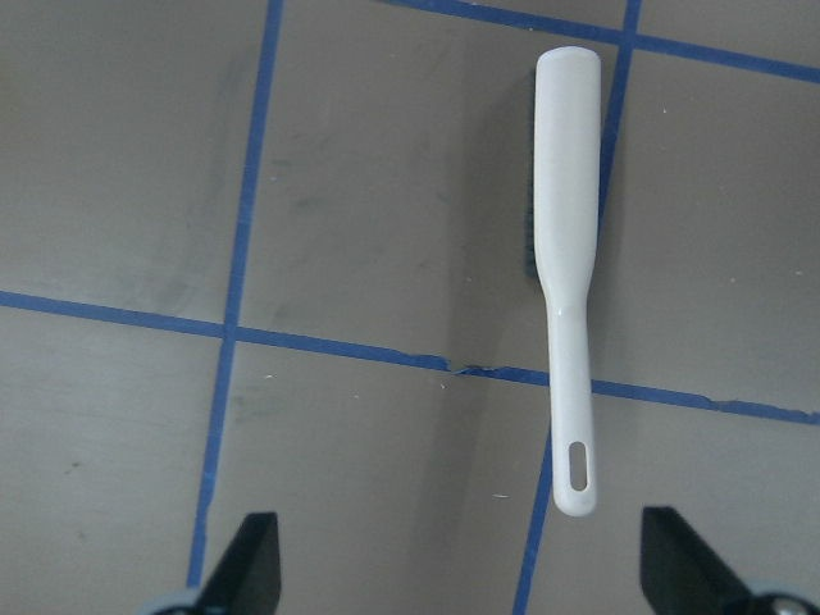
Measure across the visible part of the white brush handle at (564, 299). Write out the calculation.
Actual size ≈ 26.9 cm
Endpoints: (563, 510), (567, 47)
Size in pixels = sqrt((567 - 563)^2 + (510 - 47)^2) = 463 px
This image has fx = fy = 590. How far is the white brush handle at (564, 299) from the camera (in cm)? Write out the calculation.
Depth = focal length * actual size / size in pixels = 590 * 26.9 / 463 = 34.3 cm
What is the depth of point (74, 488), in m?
0.419
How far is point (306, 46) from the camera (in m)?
0.393
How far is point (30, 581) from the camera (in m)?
0.425
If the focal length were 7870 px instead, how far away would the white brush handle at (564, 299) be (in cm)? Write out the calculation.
Depth = focal length * actual size / size in pixels = 7870 * 26.9 / 463 = 457.2 cm
